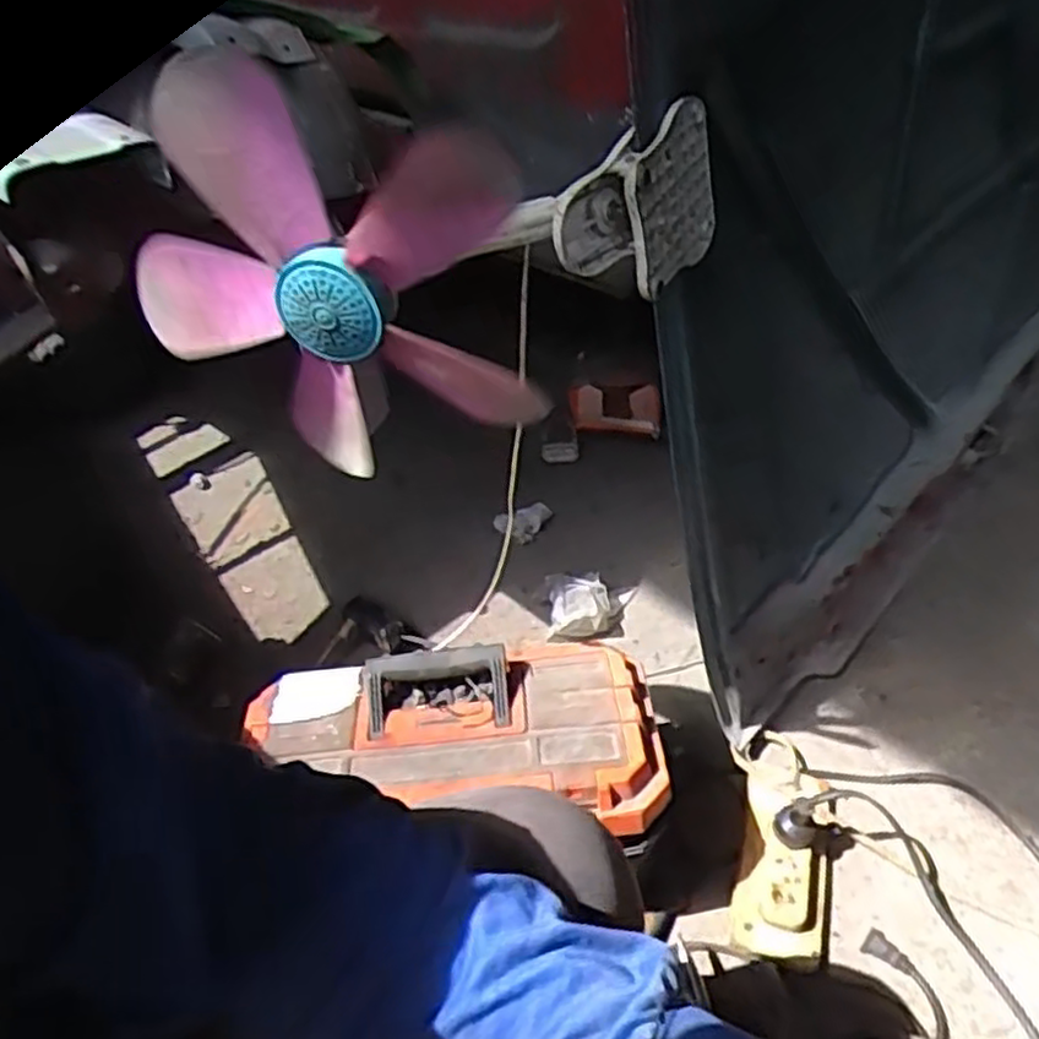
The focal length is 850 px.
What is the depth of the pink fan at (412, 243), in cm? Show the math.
Opposite edges: (139, 255), (705, 255)
True size ≈ 36.9 cm
Apparent size = 705 - 139 = 566 px
Distance = focal length × true size / apparent size = 850 × 36.9 / 566 = 55.4 cm
